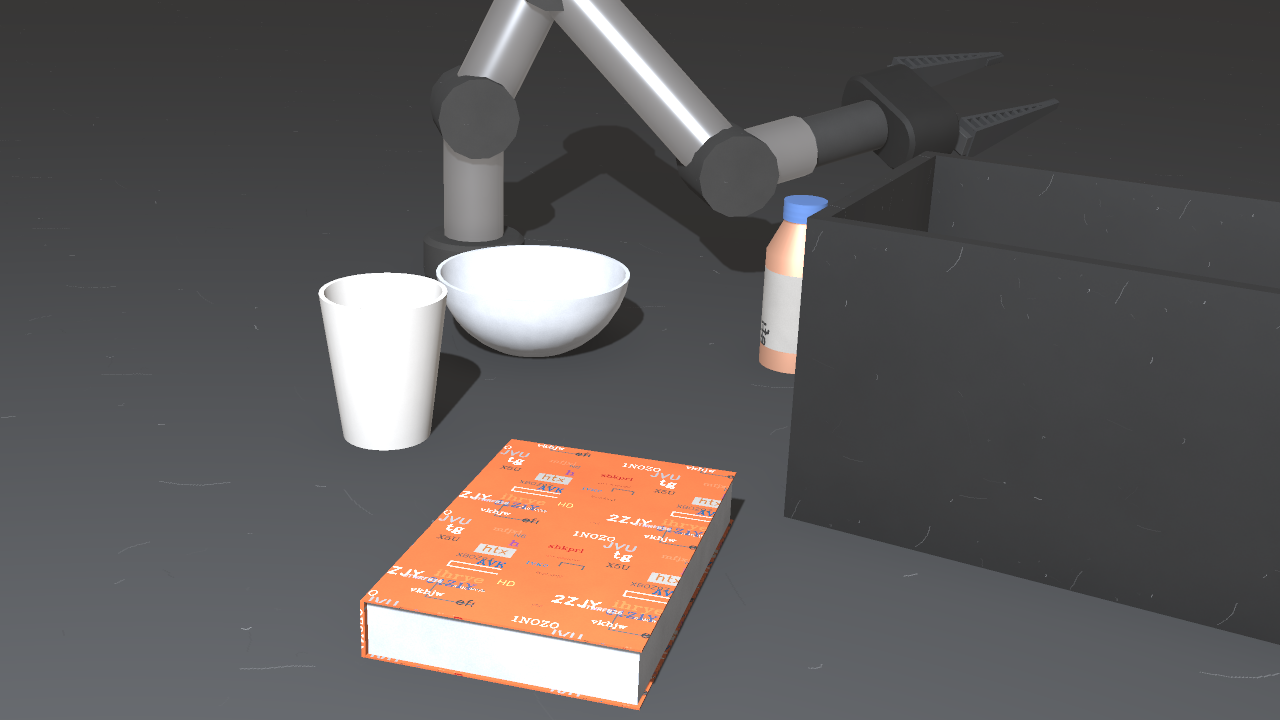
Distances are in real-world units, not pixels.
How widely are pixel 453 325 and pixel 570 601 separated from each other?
18.36 inches

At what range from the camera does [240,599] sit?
0.69 meters

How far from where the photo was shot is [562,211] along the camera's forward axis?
1.41 metres

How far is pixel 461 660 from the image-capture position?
64.0 centimetres

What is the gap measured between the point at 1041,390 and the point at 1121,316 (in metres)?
0.05

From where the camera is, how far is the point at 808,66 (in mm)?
2320

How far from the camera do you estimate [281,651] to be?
0.65m

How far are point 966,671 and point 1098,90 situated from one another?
5.666ft

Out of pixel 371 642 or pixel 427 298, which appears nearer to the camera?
pixel 371 642

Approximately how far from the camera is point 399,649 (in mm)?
647

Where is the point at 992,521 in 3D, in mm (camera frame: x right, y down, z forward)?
(181, 83, 742)

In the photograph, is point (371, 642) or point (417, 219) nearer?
point (371, 642)

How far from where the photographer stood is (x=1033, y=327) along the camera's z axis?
0.70 m

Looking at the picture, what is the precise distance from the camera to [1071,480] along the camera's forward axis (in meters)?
0.72

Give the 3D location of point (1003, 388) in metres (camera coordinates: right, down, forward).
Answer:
(0.180, 0.014, 0.718)

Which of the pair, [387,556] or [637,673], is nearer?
[637,673]

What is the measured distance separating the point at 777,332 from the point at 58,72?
141.6 centimetres
